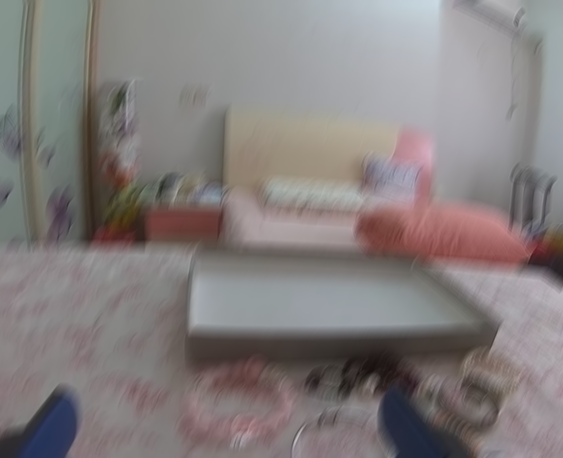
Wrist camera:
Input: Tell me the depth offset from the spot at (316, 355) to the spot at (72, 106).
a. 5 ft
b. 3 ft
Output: a.
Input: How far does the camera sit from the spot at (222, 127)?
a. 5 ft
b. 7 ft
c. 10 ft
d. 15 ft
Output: b.
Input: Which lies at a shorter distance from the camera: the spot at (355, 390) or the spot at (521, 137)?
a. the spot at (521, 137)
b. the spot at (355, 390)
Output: b.
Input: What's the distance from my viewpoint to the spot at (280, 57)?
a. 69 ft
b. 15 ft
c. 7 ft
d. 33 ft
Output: c.
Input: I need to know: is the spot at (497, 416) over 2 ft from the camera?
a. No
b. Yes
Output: a.
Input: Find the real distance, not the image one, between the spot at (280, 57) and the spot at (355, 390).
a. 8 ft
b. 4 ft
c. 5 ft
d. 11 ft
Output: a.
